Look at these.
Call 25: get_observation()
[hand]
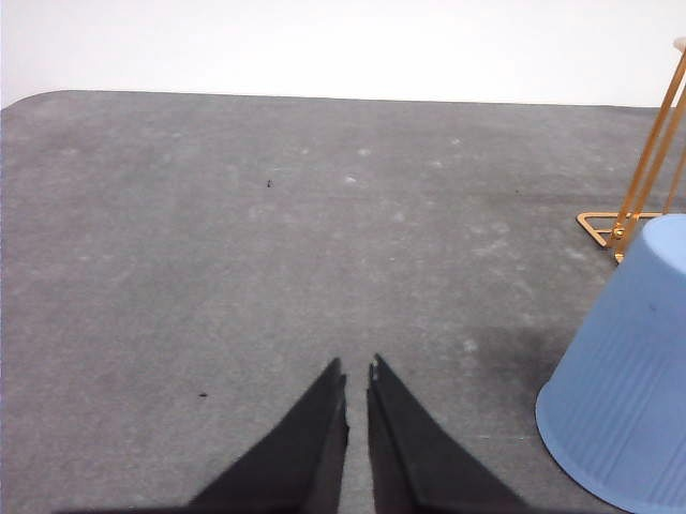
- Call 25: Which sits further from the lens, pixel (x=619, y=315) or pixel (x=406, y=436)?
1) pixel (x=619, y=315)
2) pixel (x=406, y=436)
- 1
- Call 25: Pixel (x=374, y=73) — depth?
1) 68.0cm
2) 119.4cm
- 1
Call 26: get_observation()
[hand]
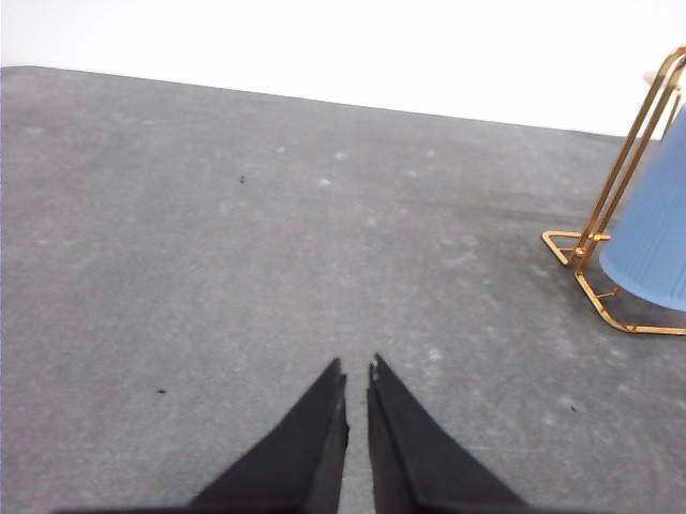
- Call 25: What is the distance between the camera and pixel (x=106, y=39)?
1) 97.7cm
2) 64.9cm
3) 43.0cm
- 2
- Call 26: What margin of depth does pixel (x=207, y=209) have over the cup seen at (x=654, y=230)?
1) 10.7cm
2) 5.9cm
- 1
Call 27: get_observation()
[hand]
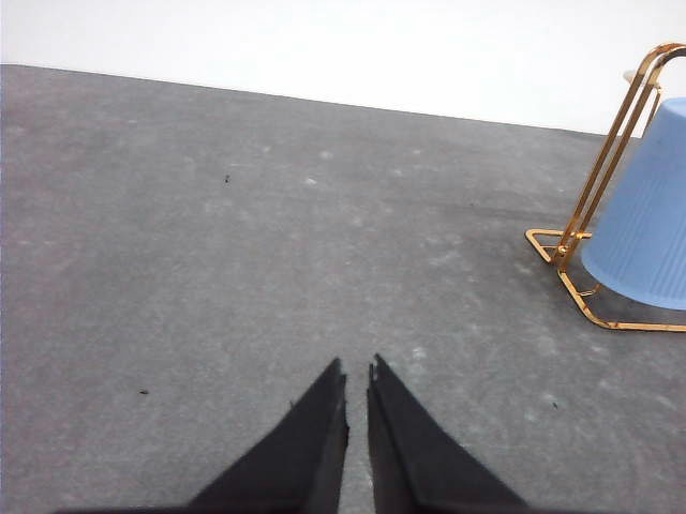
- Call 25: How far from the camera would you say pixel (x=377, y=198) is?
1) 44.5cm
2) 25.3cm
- 1
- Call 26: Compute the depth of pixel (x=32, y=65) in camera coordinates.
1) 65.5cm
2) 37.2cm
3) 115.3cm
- 1
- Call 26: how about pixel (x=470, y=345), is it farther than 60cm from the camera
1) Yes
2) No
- 2
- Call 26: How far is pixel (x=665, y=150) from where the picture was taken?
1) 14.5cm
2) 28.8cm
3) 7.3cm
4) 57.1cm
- 2
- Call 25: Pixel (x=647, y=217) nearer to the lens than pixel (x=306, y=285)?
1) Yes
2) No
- 2
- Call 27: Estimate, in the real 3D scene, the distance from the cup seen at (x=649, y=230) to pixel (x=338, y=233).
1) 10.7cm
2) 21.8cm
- 2
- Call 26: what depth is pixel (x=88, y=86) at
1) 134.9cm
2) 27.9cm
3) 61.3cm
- 3
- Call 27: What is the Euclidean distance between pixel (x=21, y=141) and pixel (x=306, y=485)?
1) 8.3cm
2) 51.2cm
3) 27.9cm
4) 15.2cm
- 2
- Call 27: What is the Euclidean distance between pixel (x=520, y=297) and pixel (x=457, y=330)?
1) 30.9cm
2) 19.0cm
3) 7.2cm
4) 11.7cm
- 3
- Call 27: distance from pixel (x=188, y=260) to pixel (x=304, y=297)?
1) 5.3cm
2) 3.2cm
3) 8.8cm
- 3
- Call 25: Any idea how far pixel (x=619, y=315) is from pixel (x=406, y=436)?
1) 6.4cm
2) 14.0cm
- 2
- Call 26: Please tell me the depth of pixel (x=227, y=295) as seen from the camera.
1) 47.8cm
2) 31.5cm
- 2
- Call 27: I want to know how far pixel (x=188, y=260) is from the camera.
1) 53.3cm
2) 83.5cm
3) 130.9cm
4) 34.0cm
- 4
